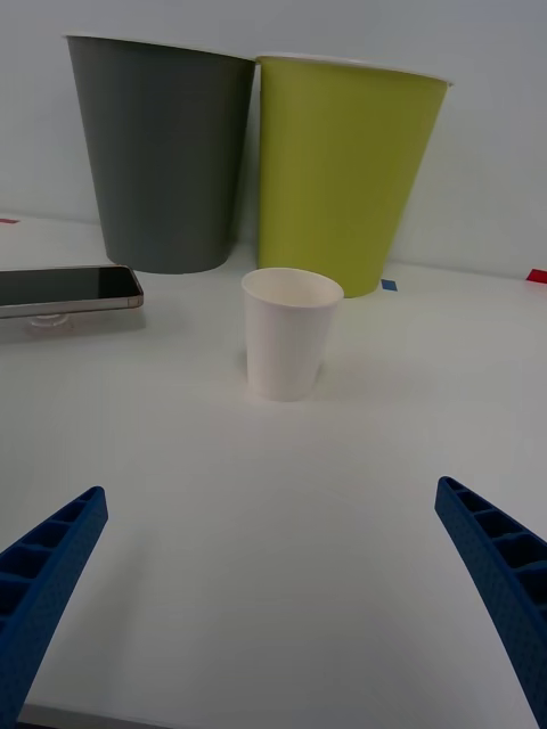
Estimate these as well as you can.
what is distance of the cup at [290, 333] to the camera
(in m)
0.295 m
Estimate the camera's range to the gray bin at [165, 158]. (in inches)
18.1 in
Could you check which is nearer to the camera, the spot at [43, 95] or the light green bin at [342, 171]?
the light green bin at [342, 171]
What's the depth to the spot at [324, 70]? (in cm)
39.1 cm
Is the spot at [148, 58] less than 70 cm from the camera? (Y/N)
Y
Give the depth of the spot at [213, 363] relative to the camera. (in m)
0.374 m
